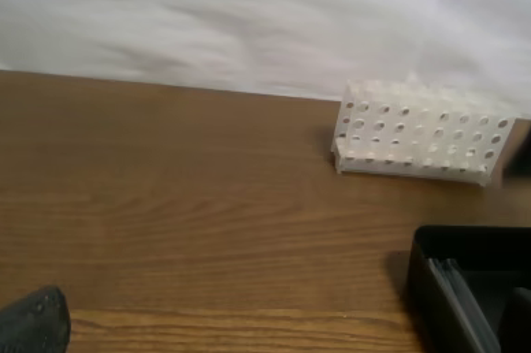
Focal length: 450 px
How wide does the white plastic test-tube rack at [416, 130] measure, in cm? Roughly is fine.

10cm

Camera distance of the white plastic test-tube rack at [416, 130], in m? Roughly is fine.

0.49m

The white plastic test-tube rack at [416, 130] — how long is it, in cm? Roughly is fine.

19cm

